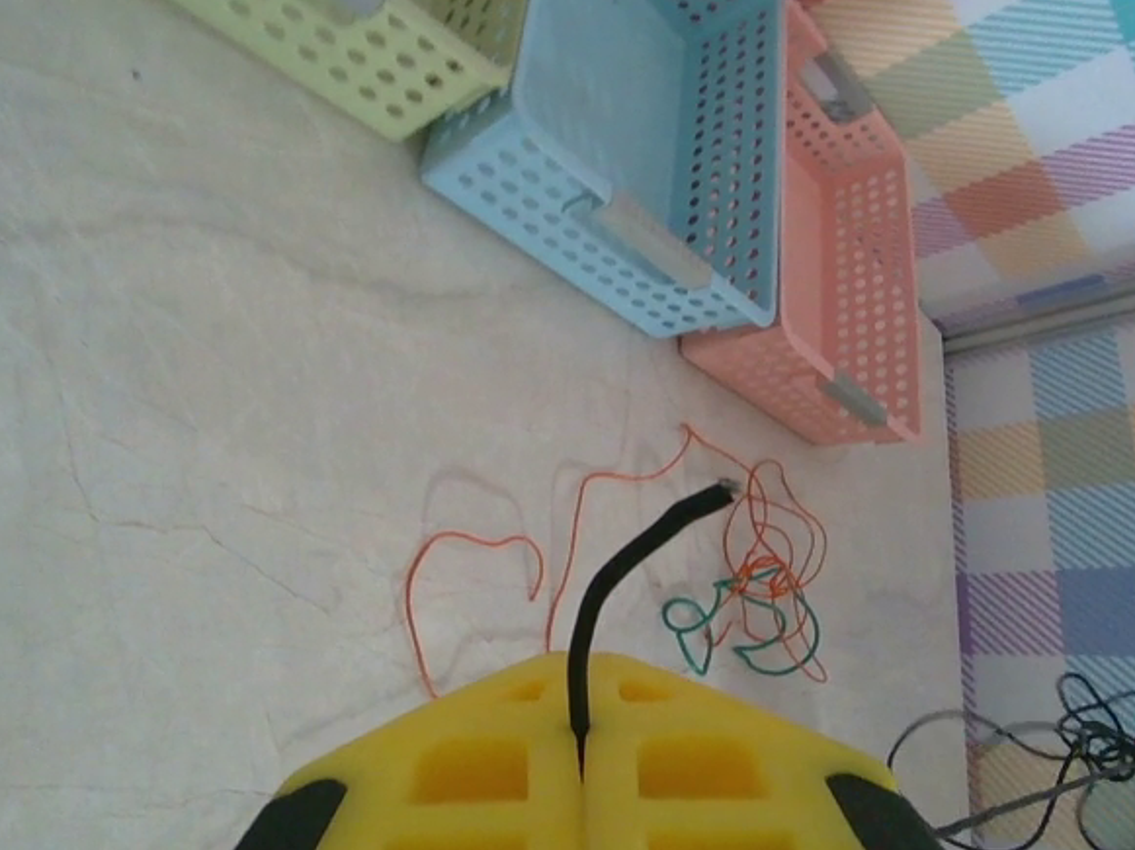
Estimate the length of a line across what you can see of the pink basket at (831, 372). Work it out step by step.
True size ≈ 32.1 cm
Edge pixels: (800, 10), (800, 434)
Size in pixels = 434 - 10 = 424 px
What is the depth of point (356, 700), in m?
0.305
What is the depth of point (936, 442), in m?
0.836
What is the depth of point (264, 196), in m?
0.321
